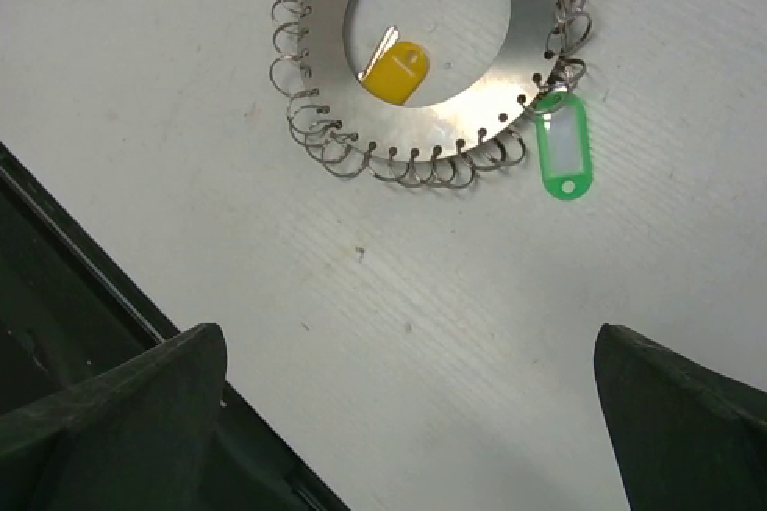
required lateral move for the green tag @ <564, 133>	Right.
side offset from the jaws to the yellow tag @ <400, 67>	Left by 0.007 metres.
the green tag @ <564, 133> along-axis offset from fingertips	0.140 metres.
